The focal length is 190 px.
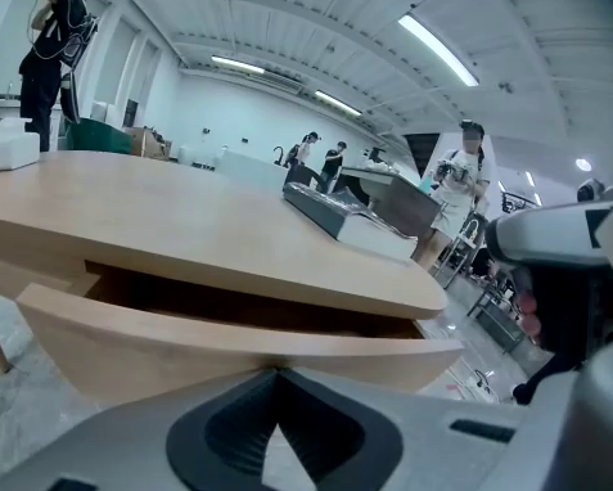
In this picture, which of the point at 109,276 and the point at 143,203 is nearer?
the point at 109,276

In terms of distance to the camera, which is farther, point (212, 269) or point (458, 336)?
point (458, 336)

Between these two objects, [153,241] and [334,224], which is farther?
[334,224]

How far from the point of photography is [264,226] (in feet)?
0.67

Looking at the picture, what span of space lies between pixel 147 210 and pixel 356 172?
1.57m

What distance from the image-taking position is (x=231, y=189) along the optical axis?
339 millimetres

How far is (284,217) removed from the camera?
0.918 feet

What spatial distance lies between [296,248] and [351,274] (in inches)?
2.20

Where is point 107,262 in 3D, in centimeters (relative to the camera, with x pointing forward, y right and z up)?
(8.0, -11.6, -0.5)

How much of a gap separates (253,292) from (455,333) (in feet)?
6.43

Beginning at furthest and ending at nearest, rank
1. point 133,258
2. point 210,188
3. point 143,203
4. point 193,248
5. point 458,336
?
point 458,336, point 210,188, point 143,203, point 193,248, point 133,258

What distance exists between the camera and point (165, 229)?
0.12 meters

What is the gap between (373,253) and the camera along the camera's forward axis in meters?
0.29

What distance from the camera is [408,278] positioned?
250mm

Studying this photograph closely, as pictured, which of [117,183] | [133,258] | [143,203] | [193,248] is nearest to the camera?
[133,258]

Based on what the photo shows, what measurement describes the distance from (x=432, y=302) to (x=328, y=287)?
0.510ft

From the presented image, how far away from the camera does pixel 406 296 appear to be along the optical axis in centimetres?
18.6

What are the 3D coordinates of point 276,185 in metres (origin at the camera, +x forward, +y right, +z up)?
(2.214, -0.328, 0.693)

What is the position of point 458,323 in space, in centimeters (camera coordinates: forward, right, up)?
(165.7, 157.3, -72.2)

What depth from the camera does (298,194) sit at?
39.1cm

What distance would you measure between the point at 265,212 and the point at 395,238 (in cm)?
21.4

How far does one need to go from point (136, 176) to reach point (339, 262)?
0.31 metres

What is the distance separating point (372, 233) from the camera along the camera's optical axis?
0.30 metres
